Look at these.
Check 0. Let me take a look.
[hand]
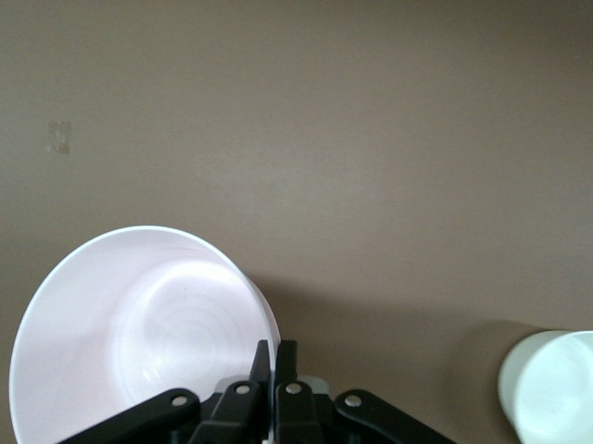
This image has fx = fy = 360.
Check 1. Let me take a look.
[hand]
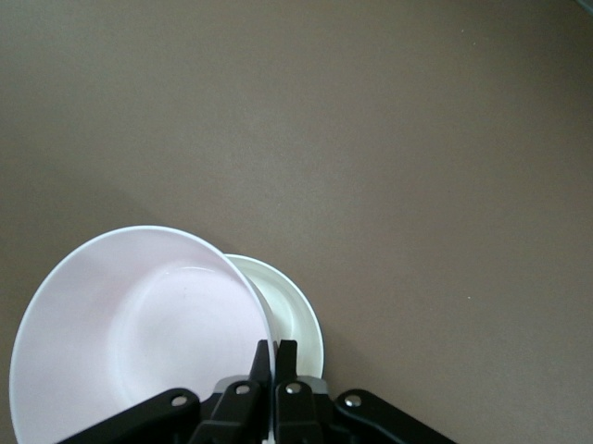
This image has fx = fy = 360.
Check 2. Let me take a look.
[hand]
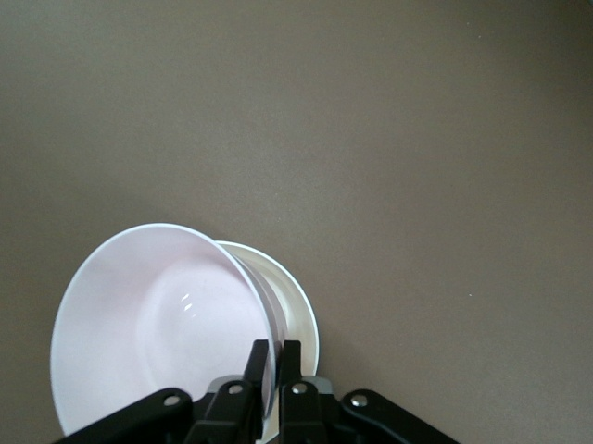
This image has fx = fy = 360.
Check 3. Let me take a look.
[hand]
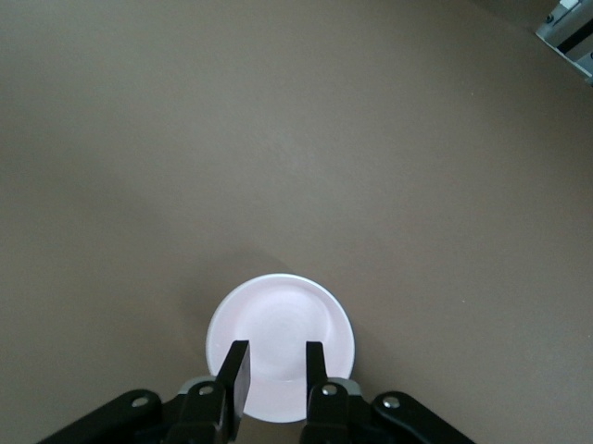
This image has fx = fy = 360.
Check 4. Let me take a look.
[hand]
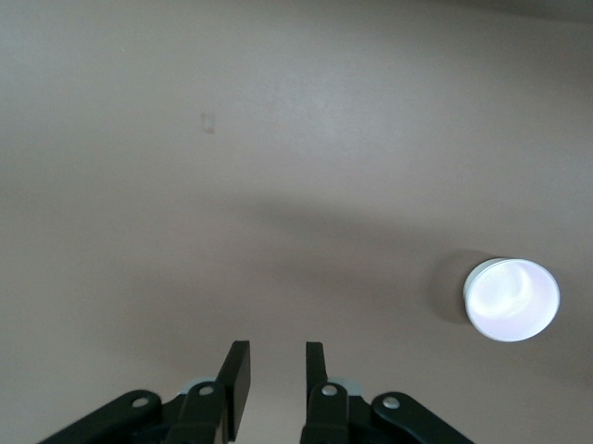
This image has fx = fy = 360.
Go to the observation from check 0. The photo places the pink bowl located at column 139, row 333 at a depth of 0.190 meters.
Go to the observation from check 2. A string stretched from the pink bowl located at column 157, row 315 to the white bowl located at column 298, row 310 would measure 0.088 meters.
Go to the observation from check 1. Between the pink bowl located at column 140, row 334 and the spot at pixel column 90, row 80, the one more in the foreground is the pink bowl located at column 140, row 334.
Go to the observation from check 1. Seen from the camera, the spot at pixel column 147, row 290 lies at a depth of 0.190 meters.
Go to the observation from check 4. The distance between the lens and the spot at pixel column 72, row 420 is 0.664 meters.
